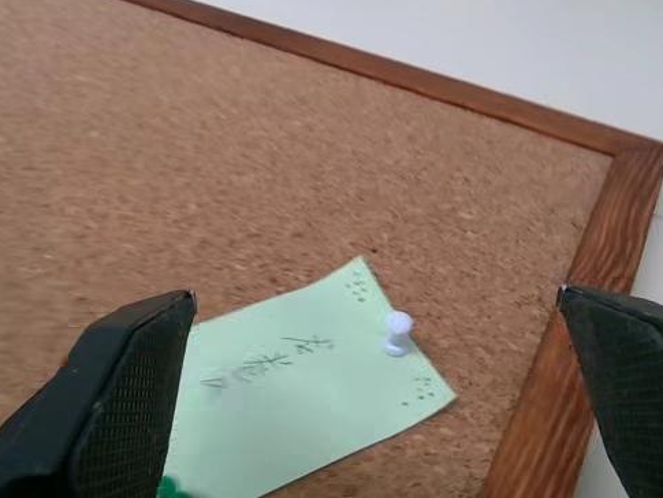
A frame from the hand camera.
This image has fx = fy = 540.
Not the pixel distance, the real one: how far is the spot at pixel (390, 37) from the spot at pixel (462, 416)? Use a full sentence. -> The 3D distance between the spot at pixel (390, 37) and the spot at pixel (462, 416) comes to 228 mm.
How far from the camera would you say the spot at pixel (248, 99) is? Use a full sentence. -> The camera is separated from the spot at pixel (248, 99) by 229 mm.
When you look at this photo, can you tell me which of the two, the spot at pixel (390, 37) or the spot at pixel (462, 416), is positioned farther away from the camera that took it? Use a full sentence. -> From the camera's viewpoint, the farther of the spot at pixel (390, 37) and the spot at pixel (462, 416) is the spot at pixel (390, 37).
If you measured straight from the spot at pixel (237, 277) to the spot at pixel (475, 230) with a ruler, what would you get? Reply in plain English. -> Straight-line distance, the spot at pixel (237, 277) to the spot at pixel (475, 230): 79 mm.
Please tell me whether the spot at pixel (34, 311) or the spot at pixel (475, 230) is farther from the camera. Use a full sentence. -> Given the spot at pixel (34, 311) and the spot at pixel (475, 230), the farther one from the lens is the spot at pixel (475, 230).
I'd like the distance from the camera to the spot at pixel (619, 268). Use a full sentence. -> From the lens, the spot at pixel (619, 268) is about 166 mm away.
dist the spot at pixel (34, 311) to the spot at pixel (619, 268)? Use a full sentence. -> The spot at pixel (619, 268) lies at a distance from the spot at pixel (34, 311) of about 174 mm.
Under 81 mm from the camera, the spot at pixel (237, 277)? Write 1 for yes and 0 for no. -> 0
